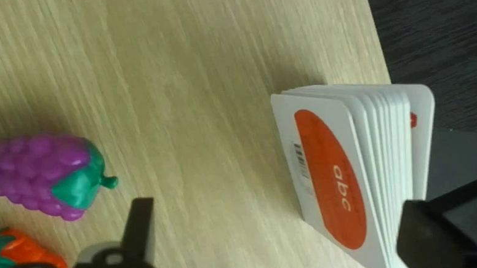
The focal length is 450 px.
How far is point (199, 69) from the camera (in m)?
0.275
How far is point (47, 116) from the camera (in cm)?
26.5
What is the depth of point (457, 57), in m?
1.206
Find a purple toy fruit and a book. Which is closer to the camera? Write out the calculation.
Purple toy fruit: pixel (40, 169), depth ≈ 23.0 cm
Book: pixel (356, 128), depth ≈ 19.6 cm
Depths: 19.6 < 23.0
Closer: book
